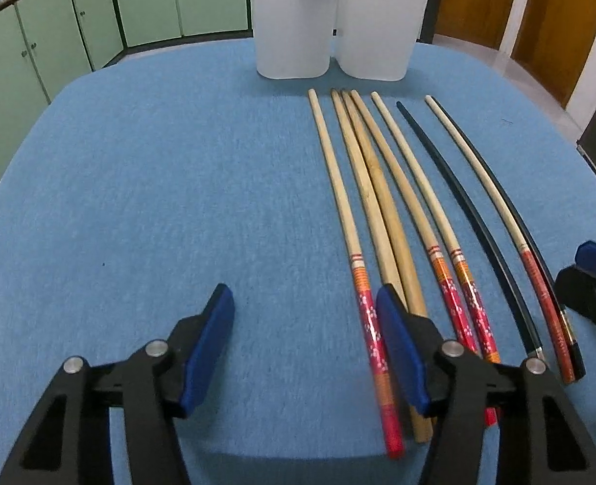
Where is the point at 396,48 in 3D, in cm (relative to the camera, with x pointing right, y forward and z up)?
(8.2, 20.2, 15.9)

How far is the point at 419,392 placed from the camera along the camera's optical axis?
0.062 metres

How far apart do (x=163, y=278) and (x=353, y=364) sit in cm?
8.7

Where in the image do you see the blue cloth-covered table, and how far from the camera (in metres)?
(132, 191), 0.153 metres

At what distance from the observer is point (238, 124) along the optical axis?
7.34 inches

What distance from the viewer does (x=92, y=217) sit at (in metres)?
0.142

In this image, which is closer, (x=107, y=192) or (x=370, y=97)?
(x=107, y=192)

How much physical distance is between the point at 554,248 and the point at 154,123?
282mm

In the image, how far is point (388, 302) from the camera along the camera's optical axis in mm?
99

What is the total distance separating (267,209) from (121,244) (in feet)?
0.255

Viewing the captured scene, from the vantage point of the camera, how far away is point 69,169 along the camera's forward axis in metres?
0.166

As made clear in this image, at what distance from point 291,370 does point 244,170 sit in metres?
0.107

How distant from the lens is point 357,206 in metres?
0.147

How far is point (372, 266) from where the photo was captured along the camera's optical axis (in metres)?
0.128

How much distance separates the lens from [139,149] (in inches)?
6.86

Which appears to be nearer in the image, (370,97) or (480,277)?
(480,277)

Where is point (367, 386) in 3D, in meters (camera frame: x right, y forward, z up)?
(0.025, 0.100, -0.054)

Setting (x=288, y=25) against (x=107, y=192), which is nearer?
(x=107, y=192)
